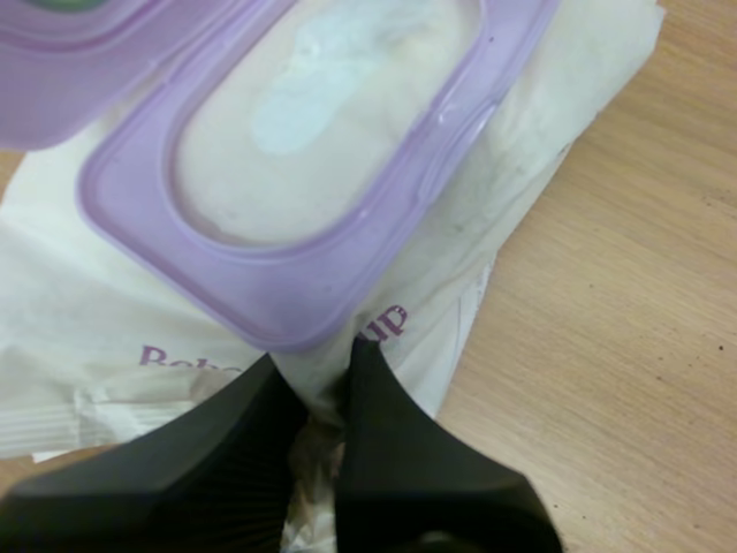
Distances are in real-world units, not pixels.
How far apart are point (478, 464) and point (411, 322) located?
0.073 meters

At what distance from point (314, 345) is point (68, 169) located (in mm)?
101

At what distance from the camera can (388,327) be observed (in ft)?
0.425

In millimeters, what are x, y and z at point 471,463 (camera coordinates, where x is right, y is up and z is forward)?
(13, -26, 61)

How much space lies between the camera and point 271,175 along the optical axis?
5.59 inches

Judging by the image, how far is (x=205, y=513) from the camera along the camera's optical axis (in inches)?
2.52

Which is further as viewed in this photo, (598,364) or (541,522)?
(598,364)

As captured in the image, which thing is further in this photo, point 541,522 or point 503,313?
point 503,313

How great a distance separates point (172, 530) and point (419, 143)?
0.116 m

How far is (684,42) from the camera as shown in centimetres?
17.0

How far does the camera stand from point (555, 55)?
14.3 centimetres

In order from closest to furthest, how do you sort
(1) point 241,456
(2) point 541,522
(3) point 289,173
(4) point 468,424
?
(2) point 541,522
(1) point 241,456
(4) point 468,424
(3) point 289,173

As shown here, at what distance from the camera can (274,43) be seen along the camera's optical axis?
0.155m

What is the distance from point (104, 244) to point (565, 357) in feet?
0.462

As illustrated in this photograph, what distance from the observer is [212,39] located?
0.514 ft

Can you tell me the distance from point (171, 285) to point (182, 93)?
6.9cm

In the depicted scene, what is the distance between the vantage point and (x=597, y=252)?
14.0 cm

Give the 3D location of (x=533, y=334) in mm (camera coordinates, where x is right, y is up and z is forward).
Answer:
(46, -17, 130)

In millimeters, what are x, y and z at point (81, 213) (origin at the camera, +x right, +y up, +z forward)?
(-92, 19, 137)

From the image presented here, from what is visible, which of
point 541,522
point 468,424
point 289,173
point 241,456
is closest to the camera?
point 541,522

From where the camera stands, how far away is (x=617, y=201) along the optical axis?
5.76 inches
